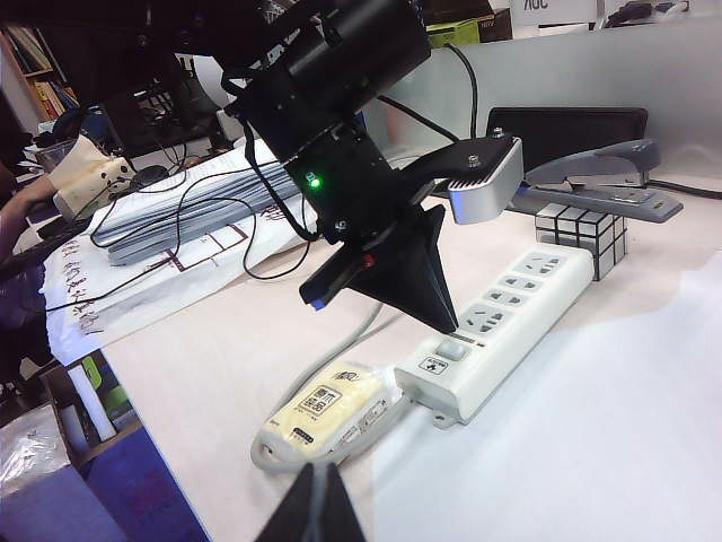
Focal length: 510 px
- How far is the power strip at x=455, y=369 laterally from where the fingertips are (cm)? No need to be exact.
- right by 6 cm
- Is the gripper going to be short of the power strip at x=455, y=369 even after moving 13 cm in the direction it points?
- yes
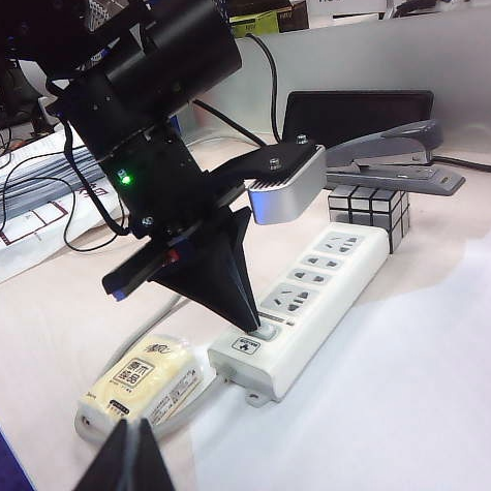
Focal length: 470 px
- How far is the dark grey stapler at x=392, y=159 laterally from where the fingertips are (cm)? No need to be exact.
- right by 19 cm
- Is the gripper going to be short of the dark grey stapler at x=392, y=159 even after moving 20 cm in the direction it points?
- yes
